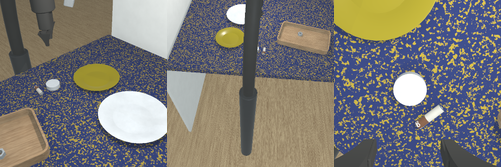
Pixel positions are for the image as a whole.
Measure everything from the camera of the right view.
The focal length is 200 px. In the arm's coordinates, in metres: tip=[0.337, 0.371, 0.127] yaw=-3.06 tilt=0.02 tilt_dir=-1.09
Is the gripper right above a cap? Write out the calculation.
Cap: pixel (409, 88)
Going straight down, the gripper lands at: (409, 82)
Gap right in the picture ≈ 0.000 m
Gap up in the picture ≈ -0.010 m
Picture right, in the arm's axes = (cos(yaw), sin(yaw)) = (cos(-3.06), sin(-3.06)) = (-0.997, -0.082)
Picture up, in the arm's axes = (-sin(yaw), cos(yaw)) = (0.082, -0.997)
Move = gap right × picture right + gap up × picture up = 0.000 × (-0.997, -0.082) + (-0.010) × (0.082, -0.997) = (-0.001, 0.010) m
Goal = tip + move = (0.337, 0.371) + (-0.001, 0.010) = (0.336, 0.381) m
Distance to move = √((-0.001)² + 0.010²) = 0.010 m
Lined up (within 0.02 m)? 0.010 < 0.02, so yes
